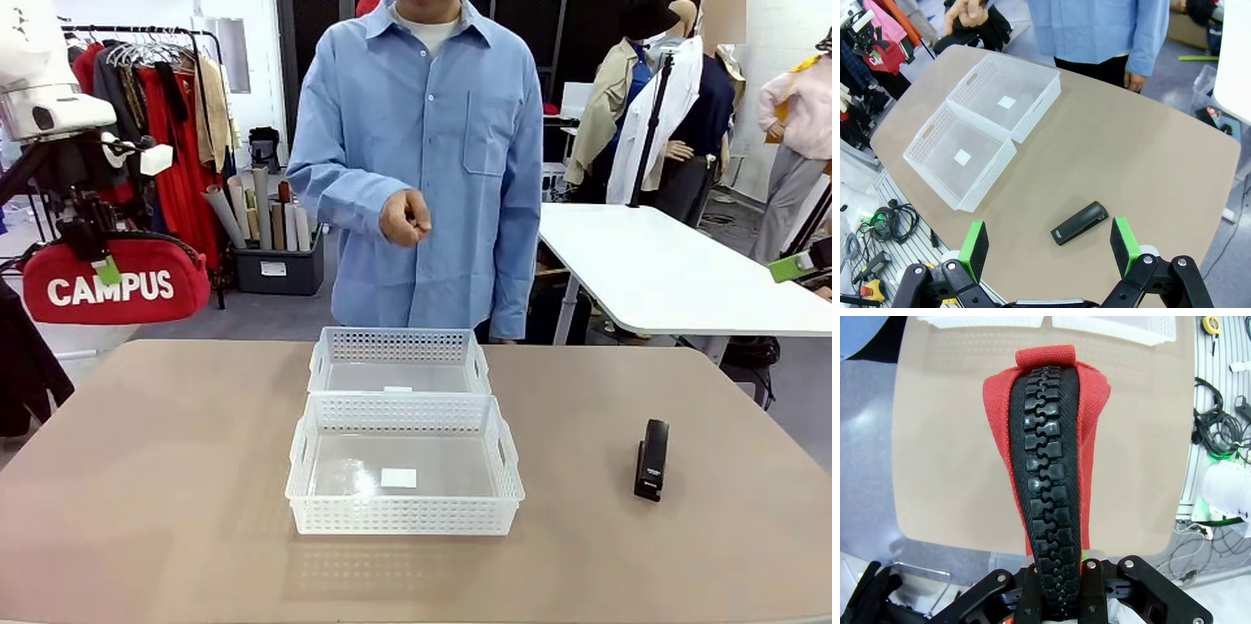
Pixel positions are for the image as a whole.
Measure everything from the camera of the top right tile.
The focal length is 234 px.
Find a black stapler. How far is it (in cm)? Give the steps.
Pixel: (1079, 223)
Opposite edges: (1054, 239), (1104, 207)
Apparent span = √((1104 - 1054)² + (239 - 207)²) = 59 px
Real span ≈ 11.4 cm
Depth = focal length × real span / apparent span = 234 × 11.4 / 59 = 45.2 cm
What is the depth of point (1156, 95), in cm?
162.7
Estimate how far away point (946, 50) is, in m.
0.95
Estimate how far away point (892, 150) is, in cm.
74.3
